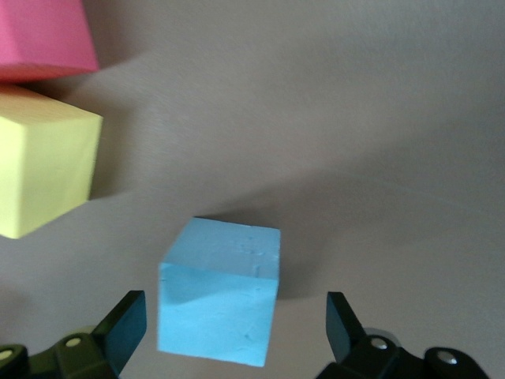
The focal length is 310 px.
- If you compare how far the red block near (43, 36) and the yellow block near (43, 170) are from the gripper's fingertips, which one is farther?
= red block
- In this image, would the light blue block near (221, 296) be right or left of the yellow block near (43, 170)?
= right
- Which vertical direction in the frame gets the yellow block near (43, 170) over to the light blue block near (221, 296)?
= down
